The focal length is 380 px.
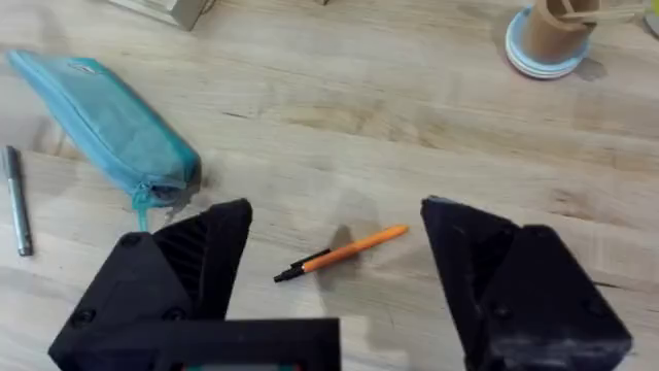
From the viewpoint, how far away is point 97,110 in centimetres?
36.7

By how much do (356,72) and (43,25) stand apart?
43.2 centimetres

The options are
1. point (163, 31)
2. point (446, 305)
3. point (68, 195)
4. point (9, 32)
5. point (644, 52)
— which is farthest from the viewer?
point (9, 32)

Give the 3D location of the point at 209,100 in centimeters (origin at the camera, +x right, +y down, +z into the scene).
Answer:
(-14.8, -9.5, 44.7)

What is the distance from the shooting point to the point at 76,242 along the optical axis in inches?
16.96

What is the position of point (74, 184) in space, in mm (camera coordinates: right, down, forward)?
(-308, 6, 447)

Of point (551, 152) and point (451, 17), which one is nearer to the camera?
point (551, 152)

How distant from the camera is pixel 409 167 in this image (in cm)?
39.8

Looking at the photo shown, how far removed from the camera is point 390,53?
0.429m

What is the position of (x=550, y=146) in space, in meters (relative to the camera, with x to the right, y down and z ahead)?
(0.220, -0.034, 0.382)

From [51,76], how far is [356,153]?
1.018 ft

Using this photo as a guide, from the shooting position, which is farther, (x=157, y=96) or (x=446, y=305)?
(x=157, y=96)

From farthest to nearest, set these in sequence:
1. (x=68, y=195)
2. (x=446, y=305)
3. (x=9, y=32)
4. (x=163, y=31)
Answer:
(x=9, y=32)
(x=163, y=31)
(x=68, y=195)
(x=446, y=305)

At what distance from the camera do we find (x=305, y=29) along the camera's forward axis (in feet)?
1.477

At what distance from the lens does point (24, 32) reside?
508 millimetres

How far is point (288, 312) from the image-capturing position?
0.383m

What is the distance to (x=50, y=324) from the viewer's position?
0.413 m

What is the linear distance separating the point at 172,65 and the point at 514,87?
1.308 feet

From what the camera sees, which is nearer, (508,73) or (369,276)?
(369,276)

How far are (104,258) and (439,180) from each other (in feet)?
1.238

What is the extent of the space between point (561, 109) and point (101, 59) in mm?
547

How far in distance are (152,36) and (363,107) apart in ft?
0.947

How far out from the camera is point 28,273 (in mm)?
430
